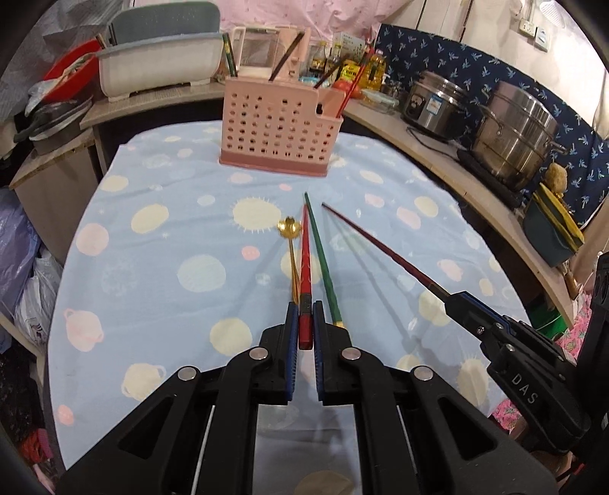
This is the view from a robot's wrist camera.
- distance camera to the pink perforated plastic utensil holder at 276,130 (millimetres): 317
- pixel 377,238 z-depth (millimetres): 305
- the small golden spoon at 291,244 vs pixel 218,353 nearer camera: pixel 218,353
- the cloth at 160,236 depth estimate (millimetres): 228
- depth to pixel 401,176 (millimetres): 455
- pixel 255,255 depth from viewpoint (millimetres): 243
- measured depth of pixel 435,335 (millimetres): 216
